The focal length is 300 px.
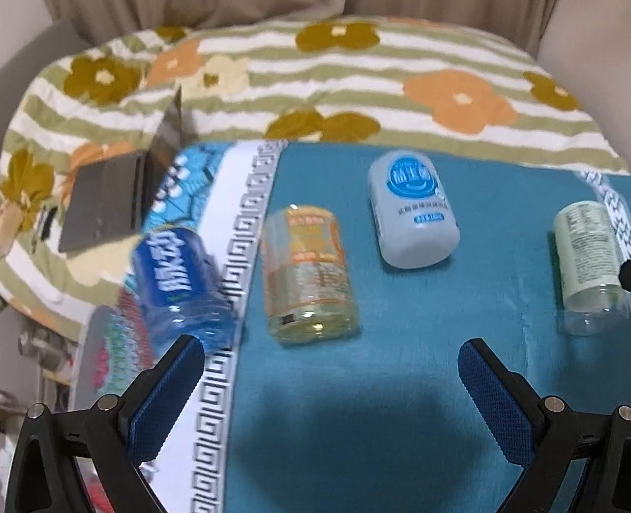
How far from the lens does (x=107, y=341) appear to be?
0.214 metres

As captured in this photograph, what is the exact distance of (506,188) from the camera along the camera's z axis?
10.45 inches

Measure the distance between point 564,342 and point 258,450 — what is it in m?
0.264

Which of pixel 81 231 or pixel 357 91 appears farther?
pixel 357 91

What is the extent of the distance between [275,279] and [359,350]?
3.22 inches

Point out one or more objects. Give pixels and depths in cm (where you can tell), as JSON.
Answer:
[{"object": "yellow-orange labelled clear cup", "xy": [308, 276]}, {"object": "green-label cup", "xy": [586, 261], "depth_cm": 16.9}, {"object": "blue-labelled clear cup", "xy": [183, 290]}, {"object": "blue emblem", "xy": [412, 179], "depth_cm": 20.2}]

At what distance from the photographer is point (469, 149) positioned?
0.536 m

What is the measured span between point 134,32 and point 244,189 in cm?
134.9

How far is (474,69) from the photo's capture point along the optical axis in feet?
2.191

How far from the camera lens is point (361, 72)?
669 mm

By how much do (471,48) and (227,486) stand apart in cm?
116.7

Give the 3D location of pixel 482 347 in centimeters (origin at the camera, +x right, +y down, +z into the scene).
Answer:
(6.1, 3.4, 9.6)

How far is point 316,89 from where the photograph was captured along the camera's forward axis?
0.657m

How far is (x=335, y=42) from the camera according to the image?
0.743 metres

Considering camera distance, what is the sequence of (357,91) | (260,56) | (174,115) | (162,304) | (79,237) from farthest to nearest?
(260,56), (357,91), (174,115), (79,237), (162,304)

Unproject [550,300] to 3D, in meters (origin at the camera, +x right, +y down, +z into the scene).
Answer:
(0.207, 0.040, 0.207)

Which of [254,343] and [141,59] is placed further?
[141,59]

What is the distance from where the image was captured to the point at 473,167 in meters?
0.280
